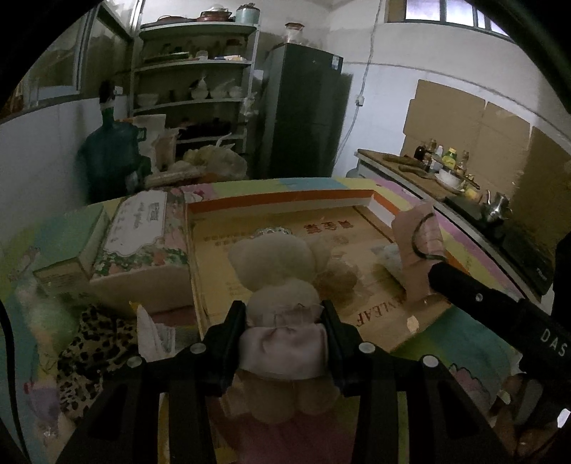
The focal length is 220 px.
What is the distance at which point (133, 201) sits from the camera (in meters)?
0.188

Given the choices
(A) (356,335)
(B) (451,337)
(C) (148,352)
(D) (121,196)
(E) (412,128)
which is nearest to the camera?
(A) (356,335)

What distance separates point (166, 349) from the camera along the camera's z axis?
111 millimetres

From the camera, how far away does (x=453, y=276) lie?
104mm

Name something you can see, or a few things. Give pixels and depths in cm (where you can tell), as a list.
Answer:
- big shallow tray (278, 202): 28.7 cm
- table (475, 332)
- teddy bear (282, 286): 11.0 cm

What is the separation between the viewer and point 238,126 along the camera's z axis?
1693 millimetres

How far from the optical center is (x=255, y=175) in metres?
2.103

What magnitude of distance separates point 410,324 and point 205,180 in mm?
915

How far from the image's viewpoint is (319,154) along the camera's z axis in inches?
76.65

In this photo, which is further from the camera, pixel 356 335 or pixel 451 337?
pixel 451 337

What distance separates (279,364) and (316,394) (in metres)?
0.026

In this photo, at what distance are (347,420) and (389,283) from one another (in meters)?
0.153

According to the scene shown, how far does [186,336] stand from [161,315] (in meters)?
0.042

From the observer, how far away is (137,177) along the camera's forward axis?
73.6 centimetres

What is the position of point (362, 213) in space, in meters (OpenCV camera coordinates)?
(0.127, -0.057, 0.335)

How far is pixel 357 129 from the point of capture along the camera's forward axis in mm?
1721

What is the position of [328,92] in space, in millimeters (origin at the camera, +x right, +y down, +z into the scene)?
(386, -1351, 1515)

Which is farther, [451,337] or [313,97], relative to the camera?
[313,97]
